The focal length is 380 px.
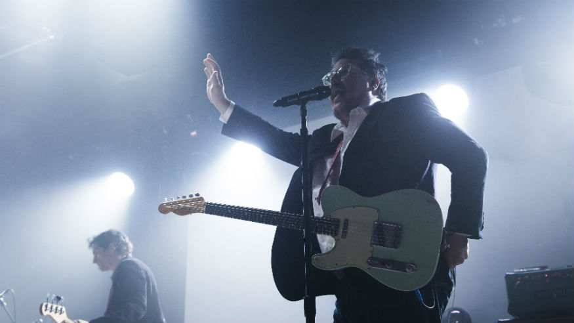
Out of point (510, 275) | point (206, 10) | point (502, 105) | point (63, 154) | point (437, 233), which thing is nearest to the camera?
point (437, 233)

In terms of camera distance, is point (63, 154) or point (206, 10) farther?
point (63, 154)

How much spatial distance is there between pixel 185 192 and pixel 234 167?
976 millimetres

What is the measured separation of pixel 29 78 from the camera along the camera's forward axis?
5.52 m

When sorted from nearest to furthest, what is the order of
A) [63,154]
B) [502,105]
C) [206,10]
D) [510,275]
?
[510,275]
[206,10]
[502,105]
[63,154]

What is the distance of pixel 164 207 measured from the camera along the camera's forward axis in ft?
7.91

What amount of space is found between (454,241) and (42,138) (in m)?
6.57

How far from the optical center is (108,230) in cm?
530

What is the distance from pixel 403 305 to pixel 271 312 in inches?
185

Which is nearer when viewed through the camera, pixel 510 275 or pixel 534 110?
pixel 510 275

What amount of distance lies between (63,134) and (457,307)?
6423 millimetres

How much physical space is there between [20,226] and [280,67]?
485cm

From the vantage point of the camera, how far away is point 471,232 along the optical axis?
1634 millimetres

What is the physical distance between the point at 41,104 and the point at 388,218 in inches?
239

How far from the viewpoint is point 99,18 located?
4.57 m

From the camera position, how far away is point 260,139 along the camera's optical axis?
246cm

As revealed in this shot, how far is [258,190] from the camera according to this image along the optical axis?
21.9 ft

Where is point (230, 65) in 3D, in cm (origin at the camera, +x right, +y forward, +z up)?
(-77, 526, 131)

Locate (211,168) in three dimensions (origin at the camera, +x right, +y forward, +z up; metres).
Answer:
(-1.37, 6.96, -0.12)

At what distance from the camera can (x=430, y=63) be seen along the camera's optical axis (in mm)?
5164

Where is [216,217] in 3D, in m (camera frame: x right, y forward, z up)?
(-1.24, 6.79, -0.99)

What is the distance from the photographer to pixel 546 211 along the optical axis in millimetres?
4652

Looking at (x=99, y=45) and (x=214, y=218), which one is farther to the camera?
(x=214, y=218)
